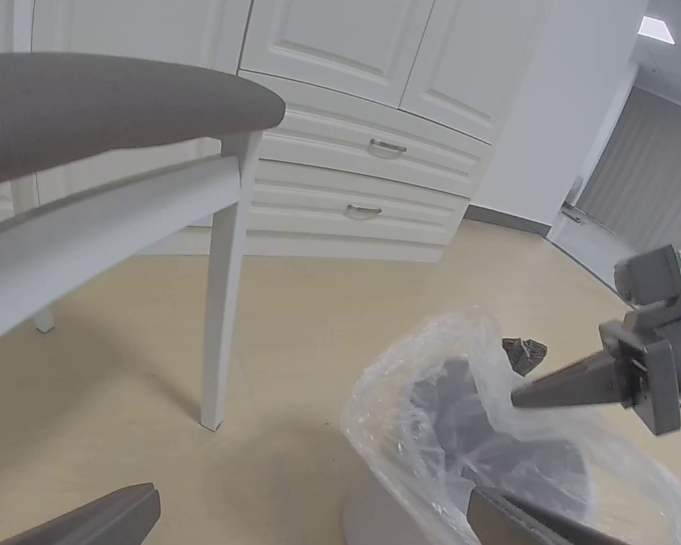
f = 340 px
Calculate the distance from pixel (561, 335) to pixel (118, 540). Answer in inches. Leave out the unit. 52.8
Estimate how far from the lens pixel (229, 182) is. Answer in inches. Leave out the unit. 10.4
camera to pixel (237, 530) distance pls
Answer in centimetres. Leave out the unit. 33.2
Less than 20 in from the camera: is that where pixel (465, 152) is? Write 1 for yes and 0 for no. 0
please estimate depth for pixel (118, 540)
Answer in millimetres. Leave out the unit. 57
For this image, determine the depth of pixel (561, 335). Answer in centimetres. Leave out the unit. 109.3
